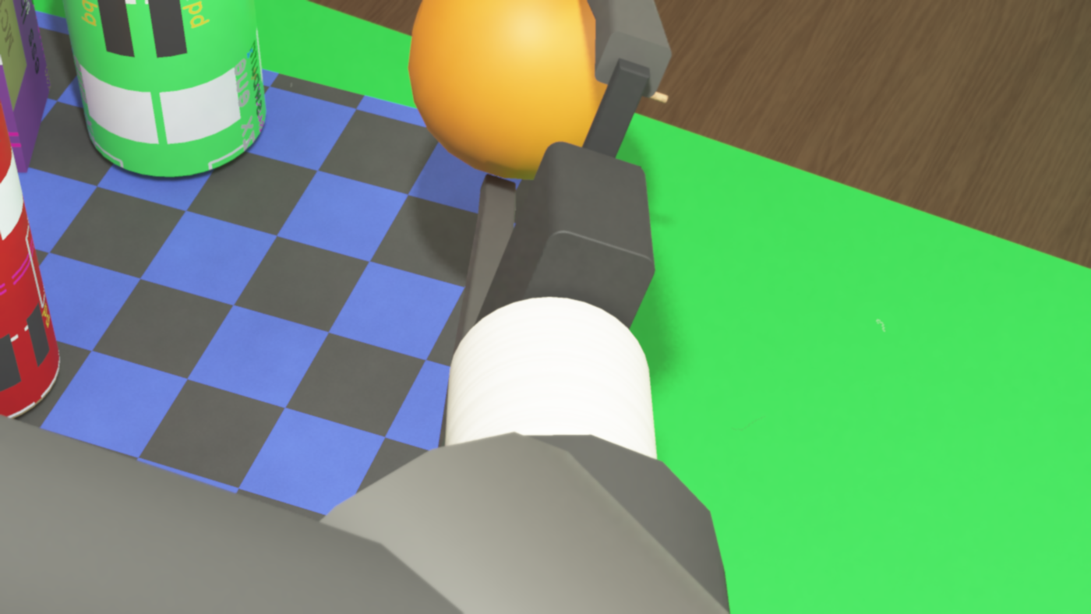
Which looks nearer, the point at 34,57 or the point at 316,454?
the point at 316,454

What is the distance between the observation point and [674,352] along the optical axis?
2.558 feet

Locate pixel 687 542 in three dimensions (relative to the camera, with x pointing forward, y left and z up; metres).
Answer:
(0.428, -0.029, -0.047)

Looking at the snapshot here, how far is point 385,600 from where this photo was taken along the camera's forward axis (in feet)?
1.197

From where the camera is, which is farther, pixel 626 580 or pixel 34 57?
pixel 34 57

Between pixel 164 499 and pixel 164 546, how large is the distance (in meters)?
0.012

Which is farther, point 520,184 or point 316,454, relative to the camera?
point 520,184

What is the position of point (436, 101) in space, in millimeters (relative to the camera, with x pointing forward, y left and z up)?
(664, 34, 64)

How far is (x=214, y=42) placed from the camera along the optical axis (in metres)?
0.790

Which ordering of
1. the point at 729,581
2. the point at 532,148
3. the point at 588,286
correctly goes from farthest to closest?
the point at 729,581, the point at 532,148, the point at 588,286

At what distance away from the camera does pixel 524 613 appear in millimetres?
371

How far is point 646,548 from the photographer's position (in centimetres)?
40.2

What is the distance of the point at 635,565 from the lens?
388 mm

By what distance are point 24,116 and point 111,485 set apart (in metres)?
0.500

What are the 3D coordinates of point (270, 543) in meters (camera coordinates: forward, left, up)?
(0.364, 0.047, -0.040)

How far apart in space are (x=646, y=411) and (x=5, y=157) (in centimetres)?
28.1

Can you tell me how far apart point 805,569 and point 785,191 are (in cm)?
18.1

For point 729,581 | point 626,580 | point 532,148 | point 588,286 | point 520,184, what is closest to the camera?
point 626,580

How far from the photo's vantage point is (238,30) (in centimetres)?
79.9

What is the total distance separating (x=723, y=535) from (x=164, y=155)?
265mm

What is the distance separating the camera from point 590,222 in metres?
0.512

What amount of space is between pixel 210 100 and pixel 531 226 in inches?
12.07

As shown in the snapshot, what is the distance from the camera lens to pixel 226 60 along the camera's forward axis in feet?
2.627
